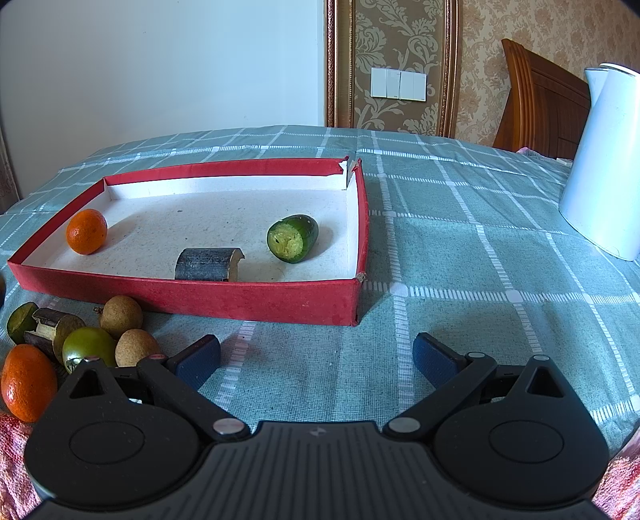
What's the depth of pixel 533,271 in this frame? Its depth is about 20.4cm.
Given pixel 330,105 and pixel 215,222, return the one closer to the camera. Looks like pixel 215,222.
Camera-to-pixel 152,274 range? About 20.2cm from the camera.
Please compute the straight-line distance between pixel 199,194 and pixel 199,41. Looks like 68.7cm.
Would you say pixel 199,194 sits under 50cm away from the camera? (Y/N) Y
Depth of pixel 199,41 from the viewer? Looks like 62.8cm.
